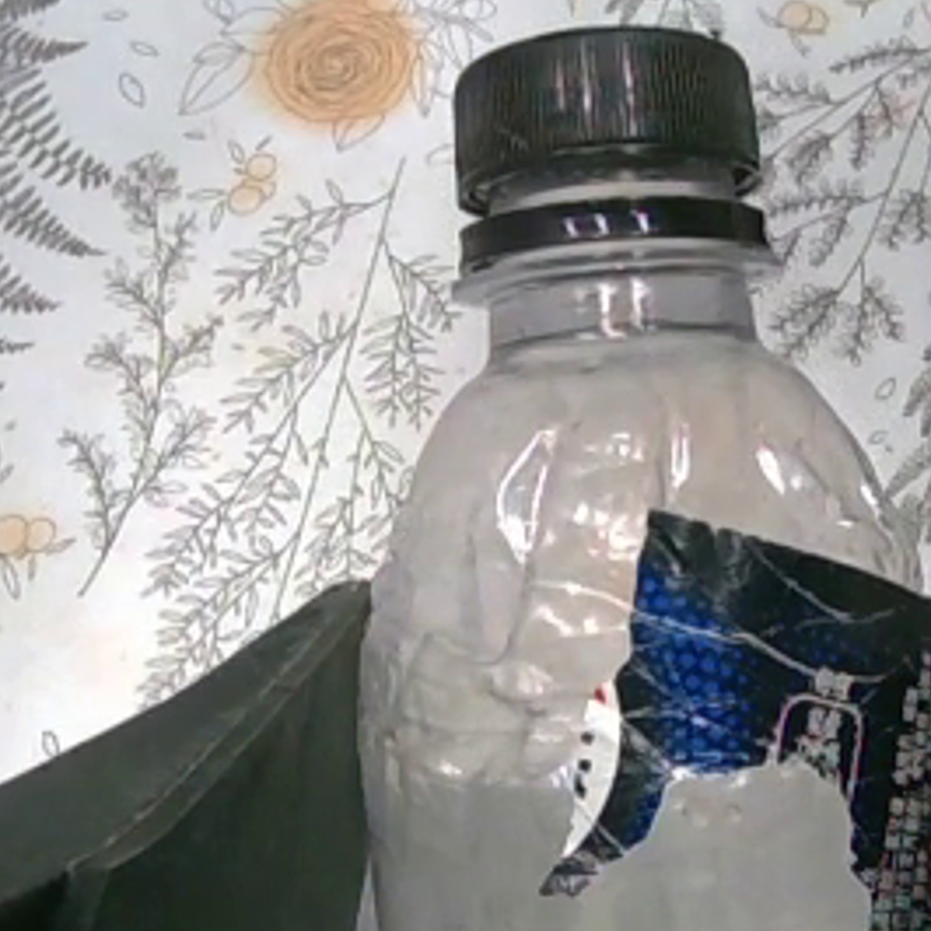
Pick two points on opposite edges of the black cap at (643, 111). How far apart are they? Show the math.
Physical size ≈ 2.8 cm
Edge pixels: (456, 129), (753, 101)
Size in the image = sqrt((753 - 456)^2 + (129 - 101)^2) = 298 px
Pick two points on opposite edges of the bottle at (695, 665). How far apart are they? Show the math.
Physical size ≈ 4.8 cm
Edge pixels: (361, 691), (912, 649)
Size in the image = sqrt((912 - 361)^2 + (691 - 649)^2) = 553 px
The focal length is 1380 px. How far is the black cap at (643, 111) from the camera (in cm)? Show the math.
Distance = focal length * physical size / size in the image = 1380 * 2.8 / 298 = 13.0 cm
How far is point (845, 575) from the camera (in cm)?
11.2
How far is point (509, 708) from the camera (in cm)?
11.0
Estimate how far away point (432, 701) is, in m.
0.114
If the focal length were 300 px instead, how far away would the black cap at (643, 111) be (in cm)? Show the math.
Distance = focal length * physical size / size in the image = 300 * 2.8 / 298 = 2.8 cm
